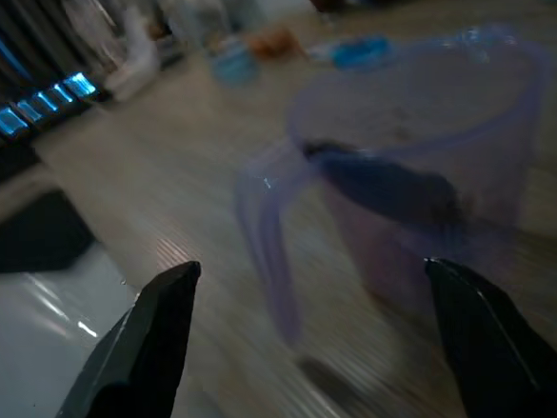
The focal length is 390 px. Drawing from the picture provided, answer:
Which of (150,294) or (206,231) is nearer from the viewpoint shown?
(150,294)

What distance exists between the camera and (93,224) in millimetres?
373

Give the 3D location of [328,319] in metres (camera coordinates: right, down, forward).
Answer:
(0.025, 0.055, 0.194)

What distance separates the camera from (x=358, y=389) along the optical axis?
161 millimetres

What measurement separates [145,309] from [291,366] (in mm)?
118

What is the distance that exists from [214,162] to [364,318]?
0.256 meters

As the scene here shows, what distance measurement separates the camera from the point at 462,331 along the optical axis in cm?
8.9

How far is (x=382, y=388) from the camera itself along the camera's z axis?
15.8 centimetres

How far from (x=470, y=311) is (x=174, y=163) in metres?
0.387

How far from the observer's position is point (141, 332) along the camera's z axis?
0.242 ft

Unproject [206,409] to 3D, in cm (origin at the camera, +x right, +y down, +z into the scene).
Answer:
(-3.3, 9.2, 17.9)

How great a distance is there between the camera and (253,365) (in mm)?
188

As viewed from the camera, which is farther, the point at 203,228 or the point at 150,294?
the point at 203,228

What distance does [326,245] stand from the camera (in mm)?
235

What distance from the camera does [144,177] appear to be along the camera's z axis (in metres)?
0.426

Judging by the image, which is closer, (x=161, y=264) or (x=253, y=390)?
(x=253, y=390)

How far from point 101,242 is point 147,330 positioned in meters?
0.298

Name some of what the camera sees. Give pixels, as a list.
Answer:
- jug [423,122]
